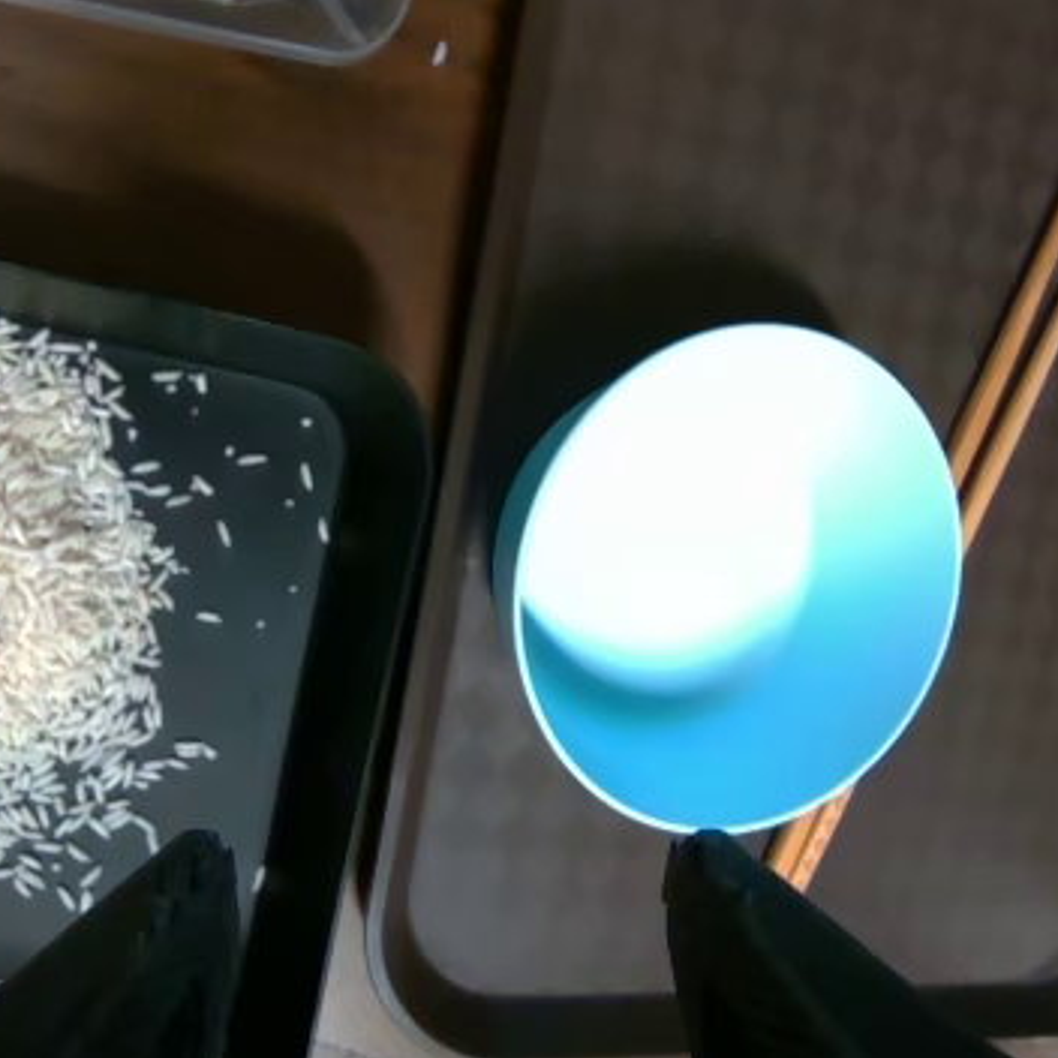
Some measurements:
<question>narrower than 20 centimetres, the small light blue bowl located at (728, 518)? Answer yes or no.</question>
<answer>Yes.</answer>
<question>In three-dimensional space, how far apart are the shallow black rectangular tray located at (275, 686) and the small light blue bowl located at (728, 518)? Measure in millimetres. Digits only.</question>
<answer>129</answer>
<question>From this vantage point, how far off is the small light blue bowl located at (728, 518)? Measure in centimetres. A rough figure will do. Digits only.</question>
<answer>27</answer>
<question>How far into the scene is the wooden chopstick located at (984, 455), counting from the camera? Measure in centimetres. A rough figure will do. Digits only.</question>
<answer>30</answer>
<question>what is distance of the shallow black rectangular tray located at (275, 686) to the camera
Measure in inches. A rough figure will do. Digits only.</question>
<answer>10</answer>
